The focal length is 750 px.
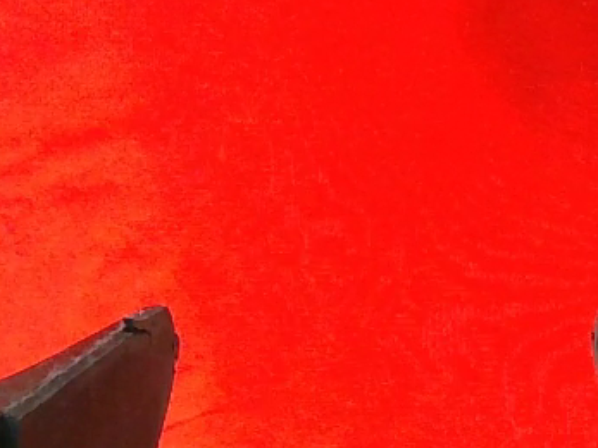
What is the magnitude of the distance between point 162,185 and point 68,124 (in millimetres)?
48

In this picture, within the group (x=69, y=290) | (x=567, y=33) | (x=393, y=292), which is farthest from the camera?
(x=69, y=290)

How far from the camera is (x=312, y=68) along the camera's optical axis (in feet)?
0.713

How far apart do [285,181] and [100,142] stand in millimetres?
81

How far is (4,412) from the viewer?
0.305 feet

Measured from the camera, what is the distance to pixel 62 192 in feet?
0.974

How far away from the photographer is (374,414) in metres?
0.239

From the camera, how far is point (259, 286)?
25.3 cm

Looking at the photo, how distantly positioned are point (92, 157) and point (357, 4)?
0.126 m

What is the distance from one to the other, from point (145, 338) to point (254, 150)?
11.4 centimetres

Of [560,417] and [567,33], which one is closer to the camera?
[567,33]

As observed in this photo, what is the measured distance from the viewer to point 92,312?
30.8cm

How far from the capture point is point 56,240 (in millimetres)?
308

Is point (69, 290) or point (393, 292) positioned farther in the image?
point (69, 290)

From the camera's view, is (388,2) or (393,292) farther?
(393,292)

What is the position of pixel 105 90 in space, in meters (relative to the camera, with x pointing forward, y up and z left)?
(0.268, 0.047, 0.067)

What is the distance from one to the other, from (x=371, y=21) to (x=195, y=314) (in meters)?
0.128

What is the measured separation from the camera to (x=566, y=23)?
0.173 metres

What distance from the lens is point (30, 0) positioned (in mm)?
277

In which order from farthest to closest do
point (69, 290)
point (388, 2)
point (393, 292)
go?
point (69, 290), point (393, 292), point (388, 2)

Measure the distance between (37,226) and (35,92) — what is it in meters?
0.056

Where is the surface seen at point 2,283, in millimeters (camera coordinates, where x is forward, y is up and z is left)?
(337, -26, 127)

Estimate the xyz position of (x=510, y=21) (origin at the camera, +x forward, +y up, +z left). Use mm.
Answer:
(181, 51, -54)
